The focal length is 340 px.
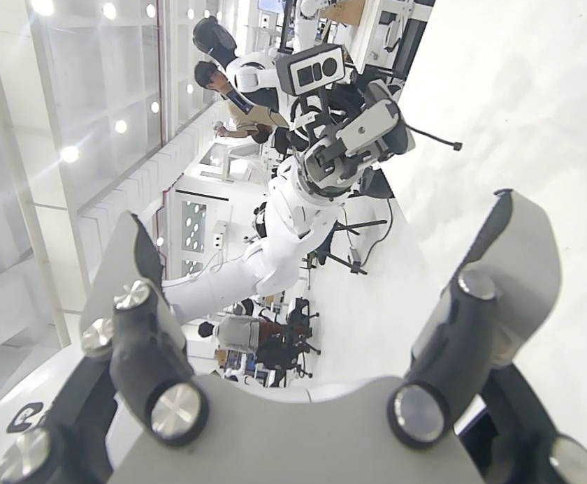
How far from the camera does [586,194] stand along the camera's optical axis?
0.669 feet

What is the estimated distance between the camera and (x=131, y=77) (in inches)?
186.95

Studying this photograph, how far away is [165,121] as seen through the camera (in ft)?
18.572

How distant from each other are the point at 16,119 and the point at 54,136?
0.373 m

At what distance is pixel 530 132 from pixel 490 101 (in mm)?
78

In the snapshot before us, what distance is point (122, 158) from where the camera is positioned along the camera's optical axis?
5162mm

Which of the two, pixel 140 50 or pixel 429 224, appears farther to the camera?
pixel 140 50

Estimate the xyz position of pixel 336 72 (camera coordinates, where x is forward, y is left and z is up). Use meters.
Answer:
(0.306, -0.048, 0.180)

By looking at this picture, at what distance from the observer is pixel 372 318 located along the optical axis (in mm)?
2558

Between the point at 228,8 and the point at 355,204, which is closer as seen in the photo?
the point at 355,204

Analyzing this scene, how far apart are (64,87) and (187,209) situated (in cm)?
265.0

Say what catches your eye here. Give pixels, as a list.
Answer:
- zip tie (436, 140)

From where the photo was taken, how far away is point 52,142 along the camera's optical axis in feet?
11.772

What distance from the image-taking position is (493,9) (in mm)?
317

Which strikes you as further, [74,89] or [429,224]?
[74,89]

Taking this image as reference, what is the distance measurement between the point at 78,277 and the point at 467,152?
5.479 meters

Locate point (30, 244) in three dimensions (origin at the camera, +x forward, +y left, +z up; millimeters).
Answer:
(4418, 3515, 19)

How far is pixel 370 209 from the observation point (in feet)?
9.471
